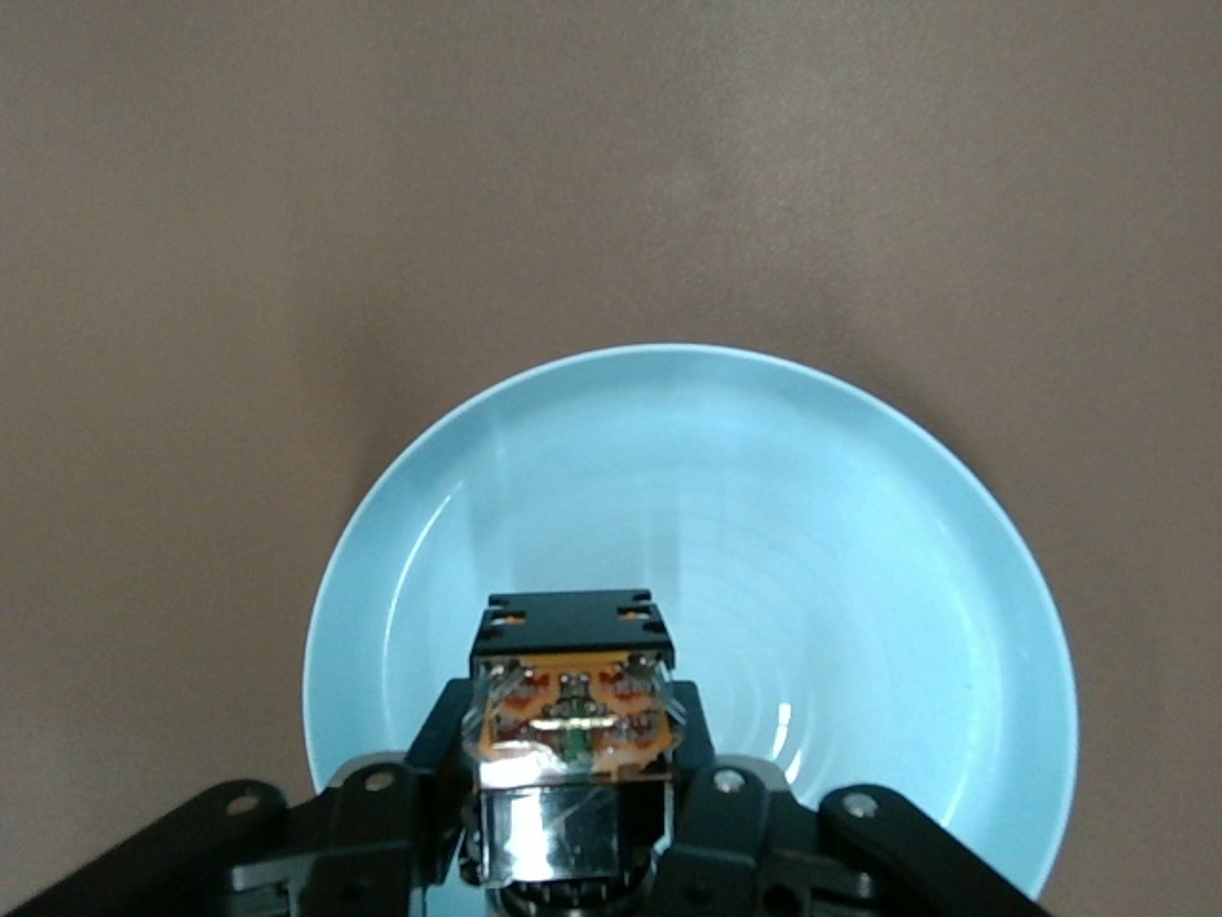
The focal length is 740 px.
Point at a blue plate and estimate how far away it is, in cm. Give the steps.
Position in the image: (854, 600)
Edge pixels: (340, 540), (1065, 649)
Apparent size = √((1065 - 340)² + (649 - 540)²) = 733 px
True size ≈ 17.0 cm
Distance = focal length · true size / apparent size = 740 · 17.0 / 733 = 17.2 cm
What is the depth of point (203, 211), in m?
0.197
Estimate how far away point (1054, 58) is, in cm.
16.8
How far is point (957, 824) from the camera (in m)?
0.184
